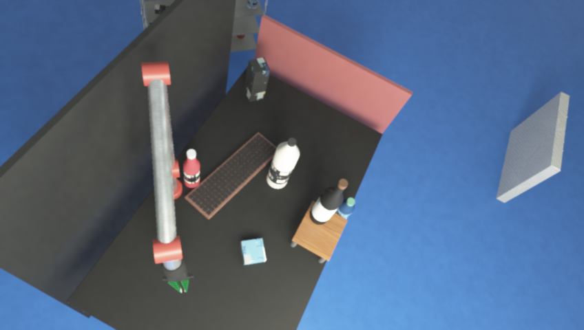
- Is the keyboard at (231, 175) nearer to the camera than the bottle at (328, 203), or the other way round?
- The closer one is the bottle.
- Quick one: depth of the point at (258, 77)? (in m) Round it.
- About 1.7 metres.
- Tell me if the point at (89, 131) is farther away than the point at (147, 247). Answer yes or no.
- no
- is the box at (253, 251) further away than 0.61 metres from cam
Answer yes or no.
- yes
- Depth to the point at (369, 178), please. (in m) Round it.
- Around 2.7 metres.
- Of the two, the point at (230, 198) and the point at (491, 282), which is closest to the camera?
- Should be the point at (230, 198).
